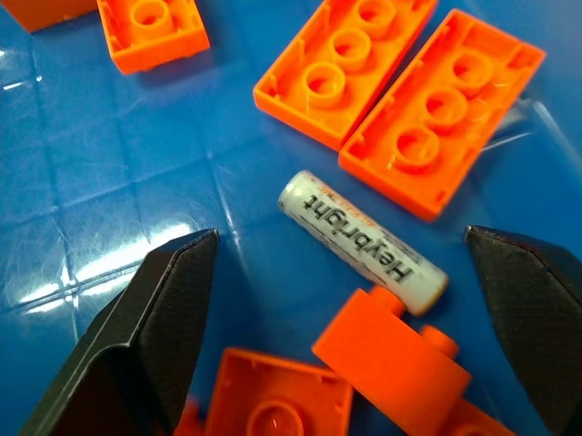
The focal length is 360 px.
Input: Which has the larger depth value, point x=315, y=94 or point x=427, y=414?
Output: point x=315, y=94
Input: Depth reading at the silvery cylindrical battery at x=363, y=240? Use centimetres.
Output: 9.4
Input: Judging from the image, how far is the silvery cylindrical battery at x=363, y=240 from point x=550, y=95? Use centimetres.
Output: 7.8
Input: I'd like the distance from the camera to point x=424, y=131. Use centimetres.
Output: 10.0
Input: Is it more than 30 centimetres from the camera to point x=231, y=164? Yes or no?
Output: No
Input: Point x=419, y=209 is how far from point x=424, y=131? Use centimetres.
Output: 2.2
